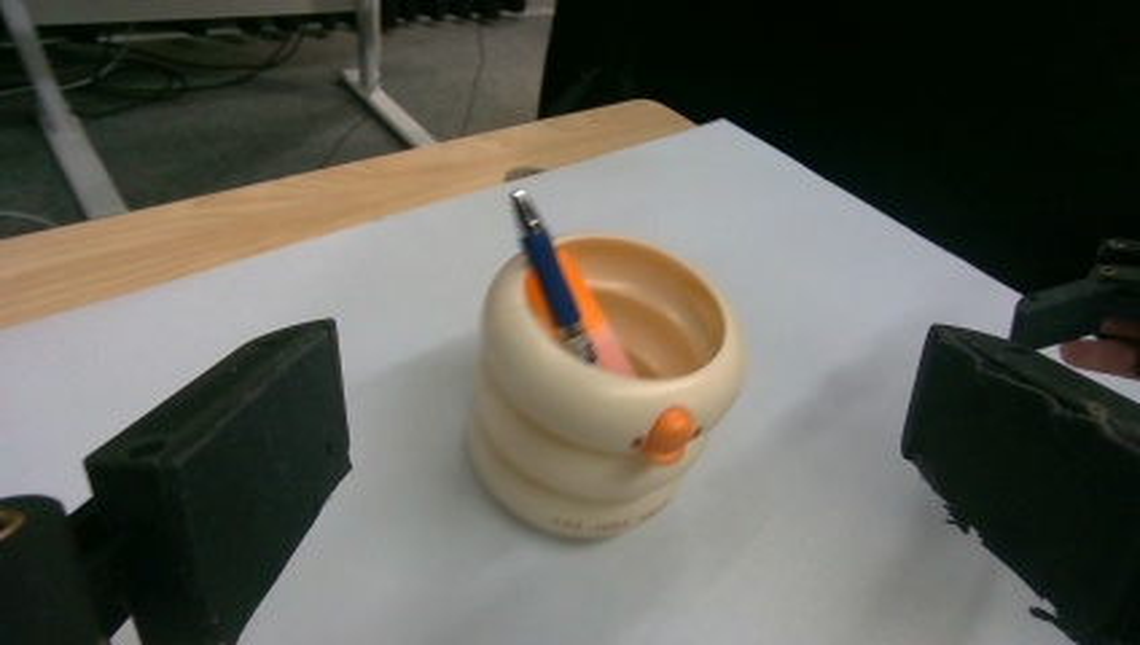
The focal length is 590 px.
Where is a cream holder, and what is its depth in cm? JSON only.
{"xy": [579, 458], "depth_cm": 21.1}
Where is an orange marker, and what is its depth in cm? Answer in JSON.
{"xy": [606, 348], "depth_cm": 23.9}
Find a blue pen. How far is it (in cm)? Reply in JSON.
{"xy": [536, 240], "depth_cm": 21.5}
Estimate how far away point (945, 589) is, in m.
0.27
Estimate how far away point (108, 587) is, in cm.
5.7
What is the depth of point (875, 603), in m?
0.26
